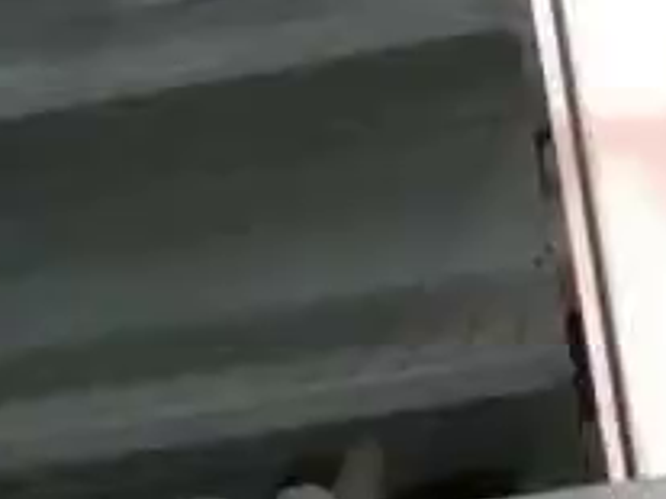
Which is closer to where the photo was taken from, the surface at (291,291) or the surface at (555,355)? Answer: surface at (555,355)
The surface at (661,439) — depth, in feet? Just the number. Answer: 4.7
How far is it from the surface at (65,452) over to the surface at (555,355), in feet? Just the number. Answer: 1.7
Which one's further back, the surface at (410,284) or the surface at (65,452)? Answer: surface at (410,284)
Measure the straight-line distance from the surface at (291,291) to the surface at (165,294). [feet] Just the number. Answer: 0.6
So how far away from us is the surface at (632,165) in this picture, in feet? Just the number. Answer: 4.5
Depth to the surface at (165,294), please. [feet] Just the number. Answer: 5.0
